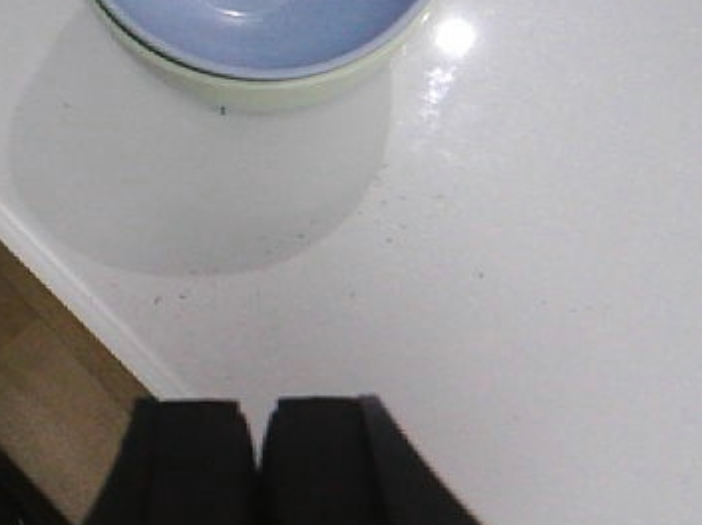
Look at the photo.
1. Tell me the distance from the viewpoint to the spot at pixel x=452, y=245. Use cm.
36.5
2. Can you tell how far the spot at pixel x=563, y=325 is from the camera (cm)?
36.1
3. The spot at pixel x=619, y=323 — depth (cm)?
36.3
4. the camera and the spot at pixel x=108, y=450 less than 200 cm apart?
yes
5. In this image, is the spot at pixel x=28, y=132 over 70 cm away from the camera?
no
